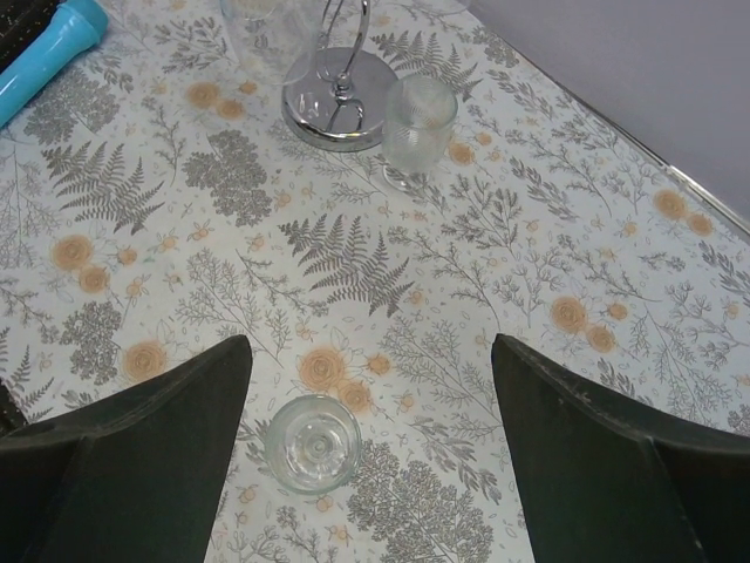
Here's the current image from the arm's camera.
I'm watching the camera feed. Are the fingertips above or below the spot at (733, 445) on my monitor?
Above
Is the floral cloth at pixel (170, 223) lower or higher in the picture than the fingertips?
Higher
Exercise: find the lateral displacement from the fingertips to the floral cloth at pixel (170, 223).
Left by 221mm
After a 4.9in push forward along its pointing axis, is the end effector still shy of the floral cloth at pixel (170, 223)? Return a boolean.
True
